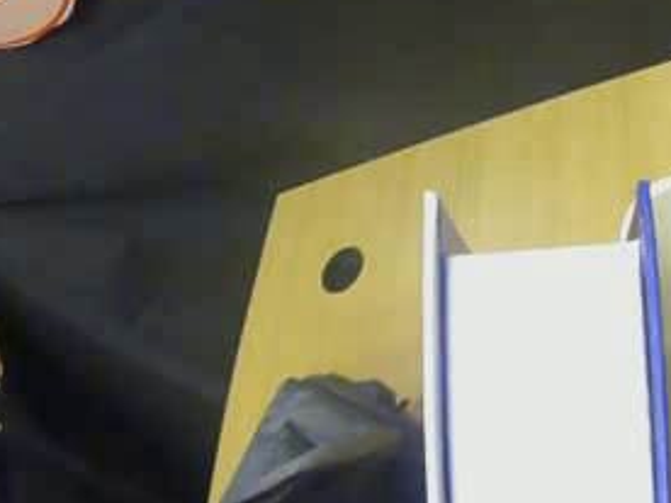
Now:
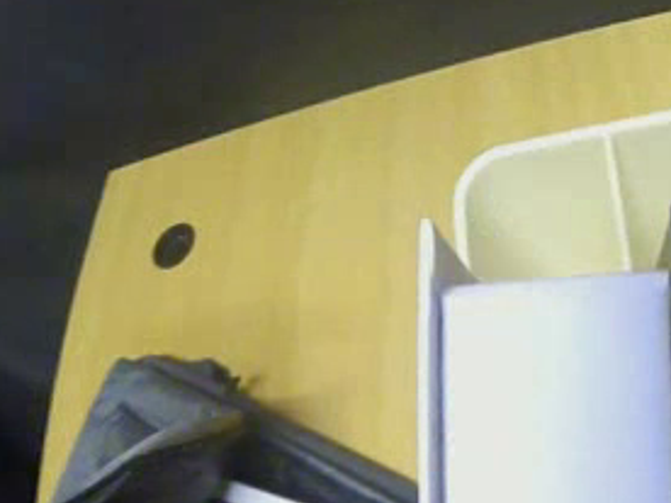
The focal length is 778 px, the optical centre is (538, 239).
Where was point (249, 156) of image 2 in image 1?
[415, 177]
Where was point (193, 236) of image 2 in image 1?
[361, 260]
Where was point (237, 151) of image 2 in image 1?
[402, 172]
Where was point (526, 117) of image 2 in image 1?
out of view
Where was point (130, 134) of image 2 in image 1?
[294, 158]
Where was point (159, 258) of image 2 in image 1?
[328, 282]
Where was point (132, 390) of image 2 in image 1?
[298, 408]
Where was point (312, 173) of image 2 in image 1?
[484, 195]
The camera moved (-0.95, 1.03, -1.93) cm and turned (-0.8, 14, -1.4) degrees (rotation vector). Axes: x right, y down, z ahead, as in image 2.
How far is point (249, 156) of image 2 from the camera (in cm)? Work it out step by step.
In image 1: (415, 177)
Lens distortion: too large to triangulate
Depth ≈ 74.9 cm
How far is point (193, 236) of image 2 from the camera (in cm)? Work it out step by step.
In image 1: (361, 260)
Lens distortion: too large to triangulate
Depth ≈ 72.0 cm
